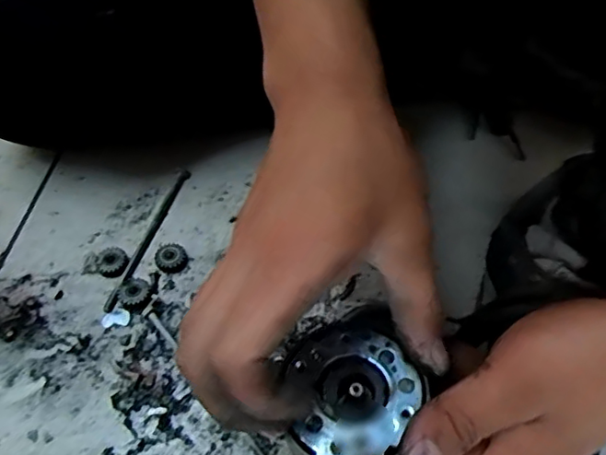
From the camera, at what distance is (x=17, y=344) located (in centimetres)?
37.2

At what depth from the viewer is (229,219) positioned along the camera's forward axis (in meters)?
0.435

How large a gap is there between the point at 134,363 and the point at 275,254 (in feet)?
0.634

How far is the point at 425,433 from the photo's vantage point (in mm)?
219

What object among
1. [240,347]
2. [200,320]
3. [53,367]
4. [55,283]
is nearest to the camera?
[240,347]

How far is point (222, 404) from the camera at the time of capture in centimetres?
22.2

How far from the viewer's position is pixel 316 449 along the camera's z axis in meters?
0.228

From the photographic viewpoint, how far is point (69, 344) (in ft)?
1.224

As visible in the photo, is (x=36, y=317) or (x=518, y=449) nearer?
(x=518, y=449)

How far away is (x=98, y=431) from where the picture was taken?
1.117 ft

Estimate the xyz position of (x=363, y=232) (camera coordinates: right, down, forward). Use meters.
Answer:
(0.022, 0.002, 0.220)

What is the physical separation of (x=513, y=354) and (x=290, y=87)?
138mm

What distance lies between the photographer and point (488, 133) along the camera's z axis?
0.490 m

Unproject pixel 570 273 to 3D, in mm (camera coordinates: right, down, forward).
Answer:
(126, 21, 278)

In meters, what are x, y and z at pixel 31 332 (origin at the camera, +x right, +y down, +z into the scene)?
(-0.173, 0.067, 0.377)

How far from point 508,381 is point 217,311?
110 millimetres

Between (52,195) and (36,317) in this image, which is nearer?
(36,317)

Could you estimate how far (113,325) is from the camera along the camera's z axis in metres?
0.381

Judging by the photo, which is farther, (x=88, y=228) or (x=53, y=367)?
(x=88, y=228)

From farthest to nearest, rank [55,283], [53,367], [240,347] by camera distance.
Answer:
[55,283], [53,367], [240,347]

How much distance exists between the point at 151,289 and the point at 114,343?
41 mm

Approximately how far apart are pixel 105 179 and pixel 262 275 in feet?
0.928

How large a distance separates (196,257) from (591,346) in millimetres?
268
